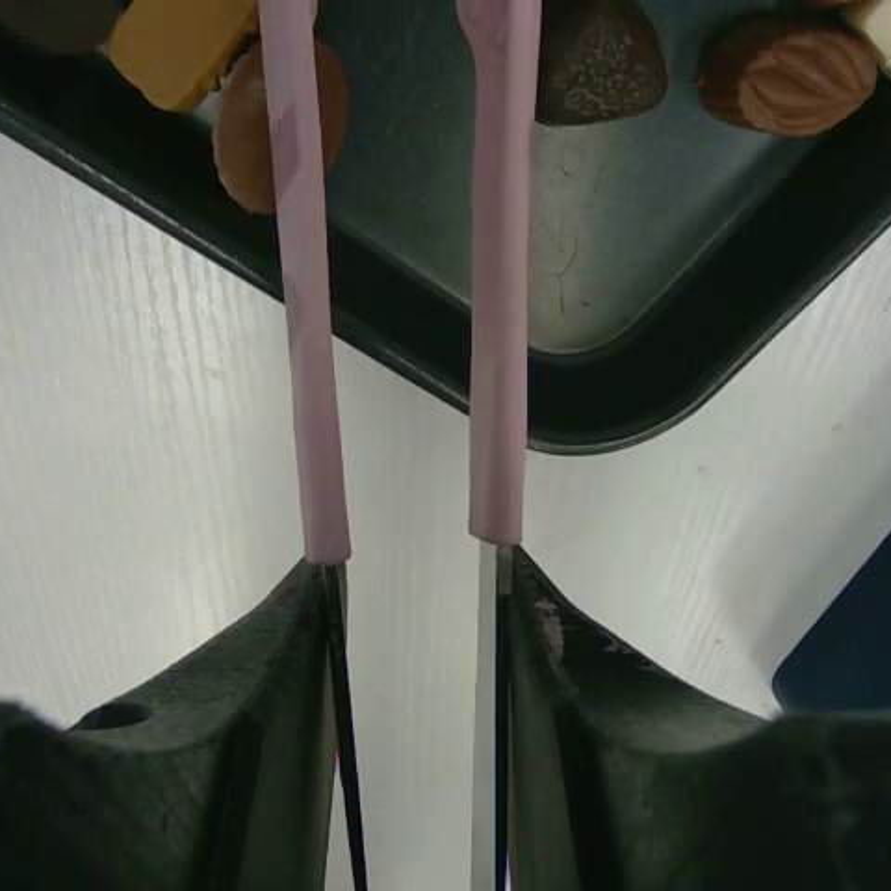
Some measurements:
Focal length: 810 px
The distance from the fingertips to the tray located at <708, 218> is 4.6 inches.
